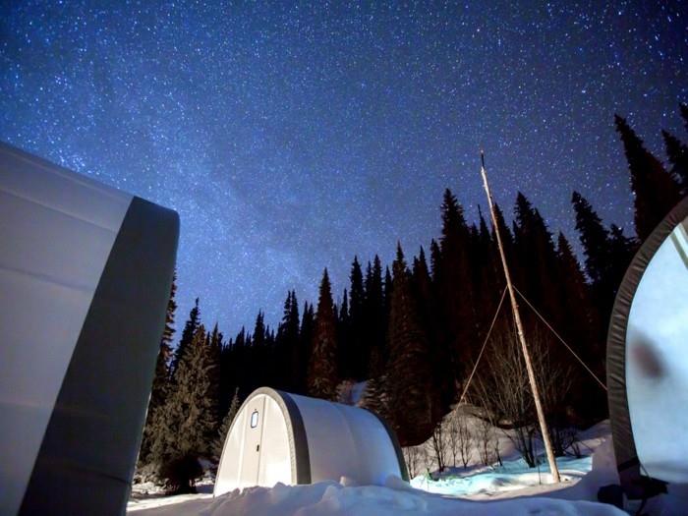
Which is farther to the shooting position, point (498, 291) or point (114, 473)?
point (498, 291)

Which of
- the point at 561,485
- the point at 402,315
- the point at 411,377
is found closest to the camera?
the point at 561,485

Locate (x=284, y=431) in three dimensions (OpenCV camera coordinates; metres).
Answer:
(-1.40, 4.10, 8.24)

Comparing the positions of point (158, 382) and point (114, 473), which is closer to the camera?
point (114, 473)

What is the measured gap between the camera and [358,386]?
43219 millimetres

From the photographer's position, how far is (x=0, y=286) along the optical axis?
2029mm

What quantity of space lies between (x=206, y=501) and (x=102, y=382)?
12.3 feet

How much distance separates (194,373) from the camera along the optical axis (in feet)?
70.1

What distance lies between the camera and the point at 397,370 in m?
28.1

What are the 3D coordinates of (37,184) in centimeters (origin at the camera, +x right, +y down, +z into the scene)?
(-215, -52, 246)

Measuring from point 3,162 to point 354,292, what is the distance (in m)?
57.1

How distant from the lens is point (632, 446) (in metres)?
3.42

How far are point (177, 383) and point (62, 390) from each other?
23.0m

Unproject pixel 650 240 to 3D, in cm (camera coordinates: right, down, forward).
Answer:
(321, -19, 367)

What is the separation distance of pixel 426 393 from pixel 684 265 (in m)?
24.8

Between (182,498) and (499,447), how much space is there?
14186 millimetres

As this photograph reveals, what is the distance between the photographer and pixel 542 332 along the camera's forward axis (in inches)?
742

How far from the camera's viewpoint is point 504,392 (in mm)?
13297

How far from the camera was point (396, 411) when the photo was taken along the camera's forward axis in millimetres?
25906

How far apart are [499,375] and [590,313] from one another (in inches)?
740

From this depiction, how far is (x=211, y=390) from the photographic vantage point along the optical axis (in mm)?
25375

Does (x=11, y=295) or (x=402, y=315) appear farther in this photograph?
(x=402, y=315)

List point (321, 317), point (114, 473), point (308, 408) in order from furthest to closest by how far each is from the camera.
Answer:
point (321, 317)
point (308, 408)
point (114, 473)
